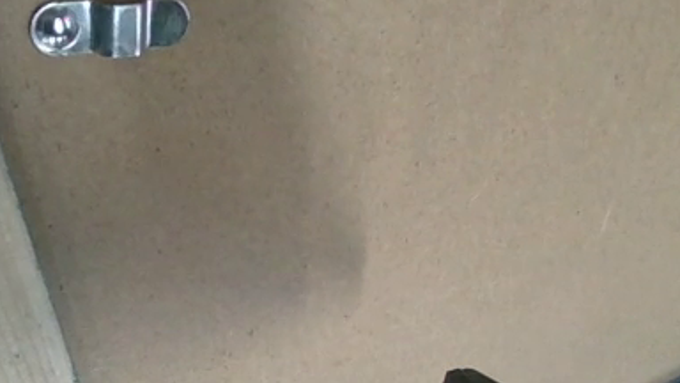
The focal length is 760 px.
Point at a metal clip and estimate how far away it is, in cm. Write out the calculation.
Location: (82, 25)
Edges: (30, 31), (186, 25)
Size in the image = √((186 - 30)² + (31 - 25)²) = 156 px
True size ≈ 2.4 cm
Distance from the camera = focal length · true size / size in the image = 760 · 2.4 / 156 = 11.7 cm
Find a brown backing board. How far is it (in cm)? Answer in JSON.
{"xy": [560, 96], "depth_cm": 16.8}
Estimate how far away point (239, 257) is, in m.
0.153
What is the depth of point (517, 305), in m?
0.212
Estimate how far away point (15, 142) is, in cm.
11.8
